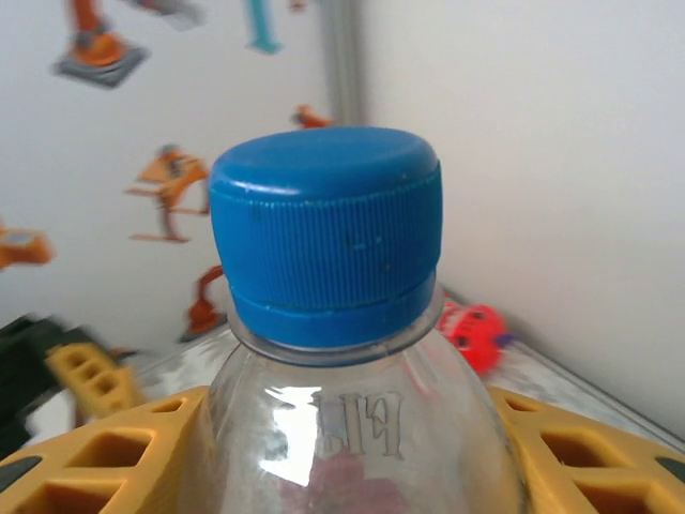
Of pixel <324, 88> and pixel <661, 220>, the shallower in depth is pixel <661, 220>.
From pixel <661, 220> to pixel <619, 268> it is nine centimetres.
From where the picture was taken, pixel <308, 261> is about six centimetres away.
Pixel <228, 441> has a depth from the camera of seven centimetres.
